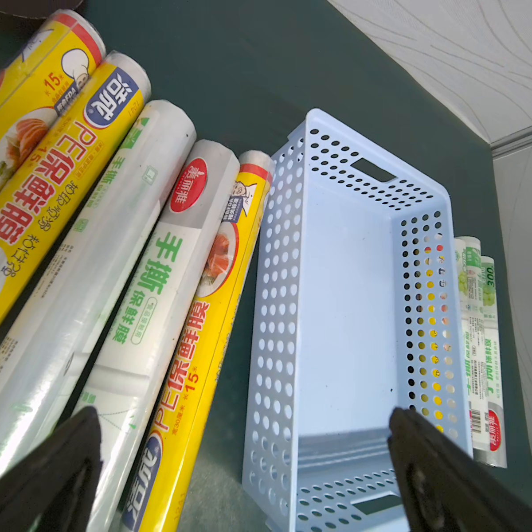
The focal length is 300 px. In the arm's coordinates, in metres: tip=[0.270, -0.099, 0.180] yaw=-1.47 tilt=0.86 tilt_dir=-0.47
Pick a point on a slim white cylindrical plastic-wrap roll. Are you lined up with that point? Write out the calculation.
Slim white cylindrical plastic-wrap roll: pixel (10, 414)
Spot straight below the gripper: (148, 375)
Gap right in the picture ≈ -0.073 m
Gap up in the picture ≈ -0.014 m
Picture right, in the arm's axes = (cos(yaw), sin(yaw)) = (cos(-1.47), sin(-1.47)) = (0.101, -0.995)
Picture up, in the arm's axes = (-sin(yaw), cos(yaw)) = (0.995, 0.101)
Move = gap right × picture right + gap up × picture up = -0.073 × (0.101, -0.995) + (-0.014) × (0.995, 0.101) = (-0.021, 0.071) m
Target = tip + move = (0.270, -0.099) + (-0.021, 0.071) = (0.249, -0.028) m
Length of the move = √((-0.021)² + 0.071²) = 0.074 m
Lined up (within 0.02 m)? 0.074 ≥ 0.02, so no
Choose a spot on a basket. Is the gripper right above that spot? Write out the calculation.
Basket: pixel (358, 348)
Spot straight below the gripper: (148, 375)
Gap right in the picture ≈ 0.269 m
Gap up in the picture ≈ 0.005 m
Picture right, in the arm's axes = (cos(yaw), sin(yaw)) = (cos(-1.47), sin(-1.47)) = (0.101, -0.995)
Picture up, in the arm's axes = (-sin(yaw), cos(yaw)) = (0.995, 0.101)
Move = gap right × picture right + gap up × picture up = 0.269 × (0.101, -0.995) + 0.005 × (0.995, 0.101) = (0.032, -0.267) m
Target = tip + move = (0.270, -0.099) + (0.032, -0.267) = (0.302, -0.366) m
Length of the move = √(0.032² + (-0.267)²) = 0.269 m
Lined up (within 0.02 m)? 0.269 ≥ 0.02, so no
